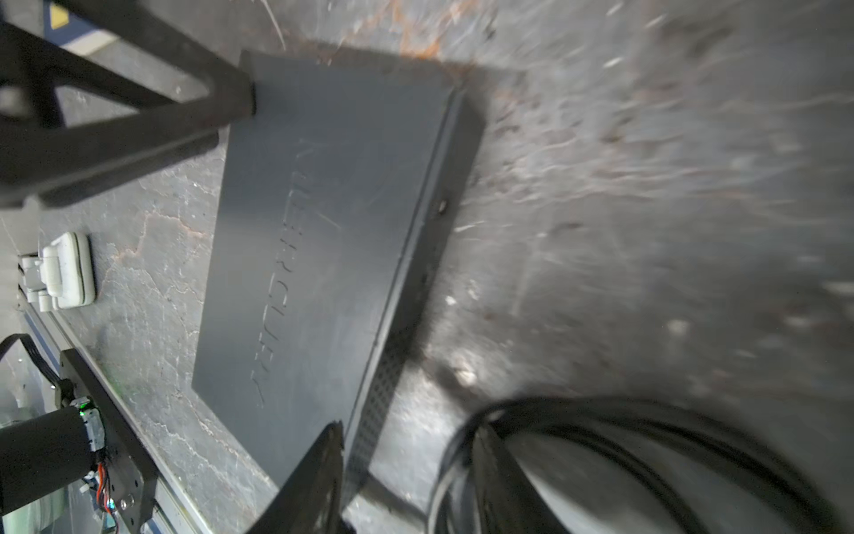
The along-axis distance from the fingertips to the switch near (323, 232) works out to 4.1 cm.
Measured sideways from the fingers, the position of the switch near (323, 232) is 3.0 cm to the left.
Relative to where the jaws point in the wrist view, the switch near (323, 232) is 4.9 cm up.
